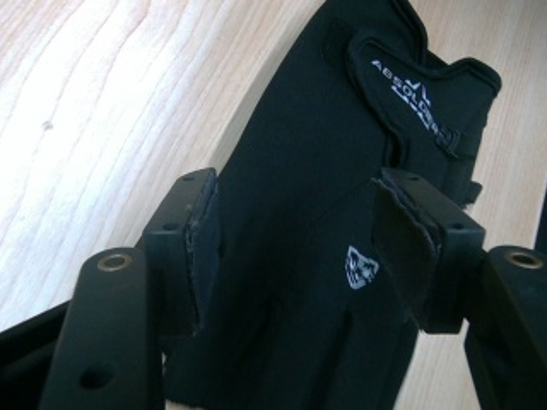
Question: As seen in the photo, which lies farther from the camera: the black glove at x=313, y=171 or the point at x=518, y=108?
Answer: point at x=518, y=108

Question: Need depth of the worktop at x=40, y=128 from the camera. Answer in inches. No need to be exact. Digits only.
Answer: 6

Question: What's the camera's distance to the point at x=510, y=87 in inches? No need to be exact. Digits only.
Answer: 8

